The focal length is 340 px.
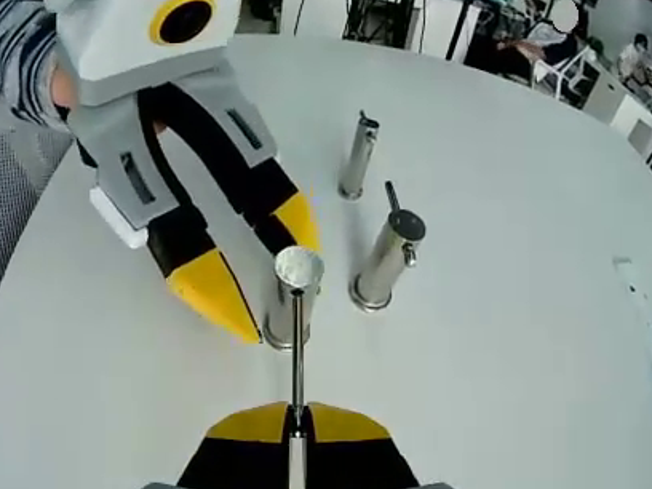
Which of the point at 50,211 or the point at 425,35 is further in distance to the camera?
the point at 425,35

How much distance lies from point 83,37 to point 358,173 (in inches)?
7.40

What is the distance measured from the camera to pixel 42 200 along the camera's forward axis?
0.20 metres

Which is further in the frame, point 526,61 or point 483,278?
point 526,61

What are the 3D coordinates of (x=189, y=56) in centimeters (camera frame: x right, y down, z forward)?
(-5.7, -8.4, 12.4)

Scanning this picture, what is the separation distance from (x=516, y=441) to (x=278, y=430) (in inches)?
6.48

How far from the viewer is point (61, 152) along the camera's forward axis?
0.24 metres

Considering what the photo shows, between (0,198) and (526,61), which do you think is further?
(526,61)

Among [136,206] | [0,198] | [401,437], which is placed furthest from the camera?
[0,198]

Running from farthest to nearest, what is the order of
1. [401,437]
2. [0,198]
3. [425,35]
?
[425,35] → [0,198] → [401,437]

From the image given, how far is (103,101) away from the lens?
0.11 m

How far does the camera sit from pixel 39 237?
0.18 metres

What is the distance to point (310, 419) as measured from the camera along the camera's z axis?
9.6cm

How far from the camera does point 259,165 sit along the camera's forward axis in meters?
0.16

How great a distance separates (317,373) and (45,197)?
25.1 centimetres

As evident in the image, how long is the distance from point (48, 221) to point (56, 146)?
10.3cm

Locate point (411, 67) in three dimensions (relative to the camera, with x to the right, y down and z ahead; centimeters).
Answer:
(14.0, -27.1, 46.3)

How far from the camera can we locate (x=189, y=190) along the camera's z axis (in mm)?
231

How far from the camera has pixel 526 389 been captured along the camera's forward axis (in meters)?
0.18

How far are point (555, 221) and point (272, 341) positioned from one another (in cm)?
30.5

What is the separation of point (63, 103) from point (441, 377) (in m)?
0.25

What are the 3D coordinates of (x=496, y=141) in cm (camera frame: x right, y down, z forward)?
(21.2, -12.5, 36.5)

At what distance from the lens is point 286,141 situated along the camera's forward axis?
28.4 cm
